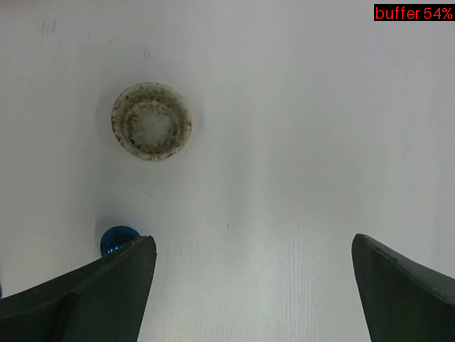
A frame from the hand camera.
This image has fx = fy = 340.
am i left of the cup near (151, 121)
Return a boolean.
False

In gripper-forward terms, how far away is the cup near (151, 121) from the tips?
20.2 centimetres.

